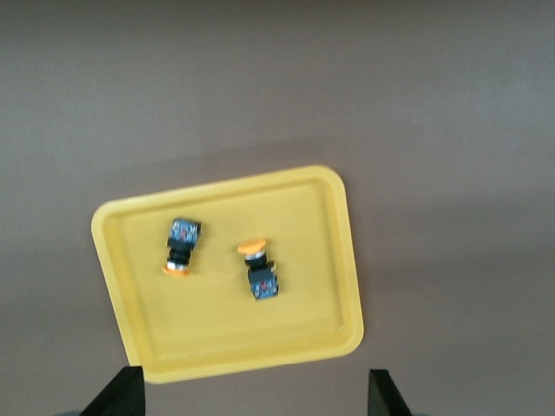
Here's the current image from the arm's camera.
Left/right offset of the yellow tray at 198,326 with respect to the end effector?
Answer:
left 4.4 inches
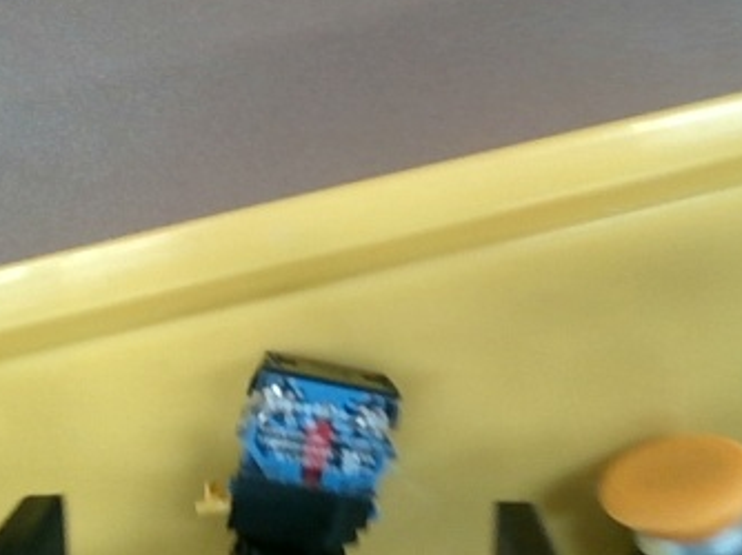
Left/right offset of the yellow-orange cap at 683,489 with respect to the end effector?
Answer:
right 3.7 inches
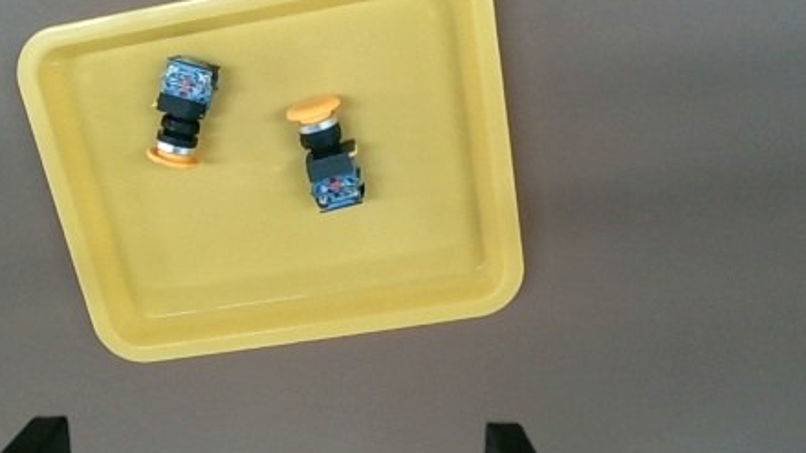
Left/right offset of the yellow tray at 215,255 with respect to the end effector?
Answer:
left 3.1 inches
